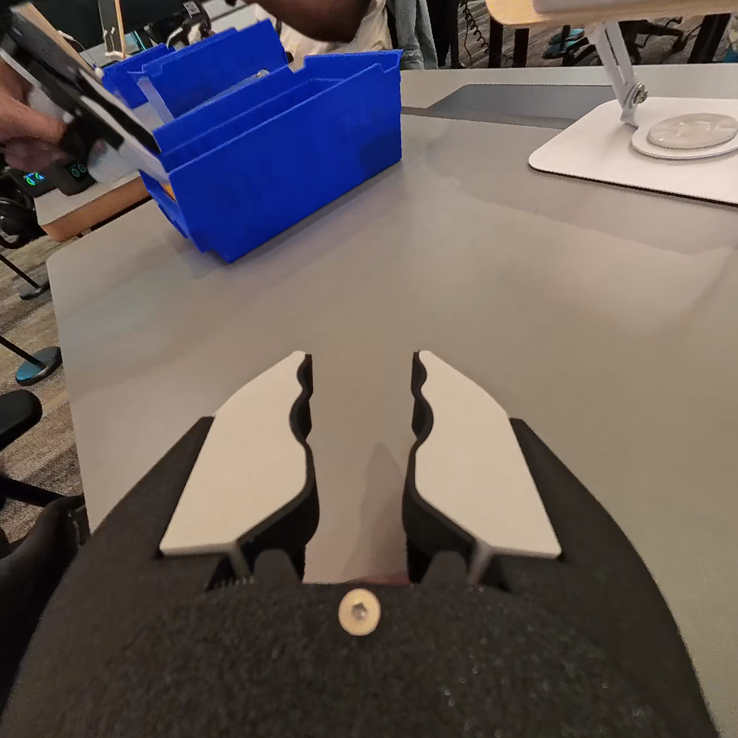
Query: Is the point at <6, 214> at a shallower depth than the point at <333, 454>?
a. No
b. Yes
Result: a
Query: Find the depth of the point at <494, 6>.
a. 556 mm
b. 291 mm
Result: b
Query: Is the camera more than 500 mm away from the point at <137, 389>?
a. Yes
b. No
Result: b
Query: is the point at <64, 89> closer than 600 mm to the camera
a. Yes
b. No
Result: a
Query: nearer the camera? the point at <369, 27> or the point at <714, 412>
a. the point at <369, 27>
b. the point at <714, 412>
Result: b
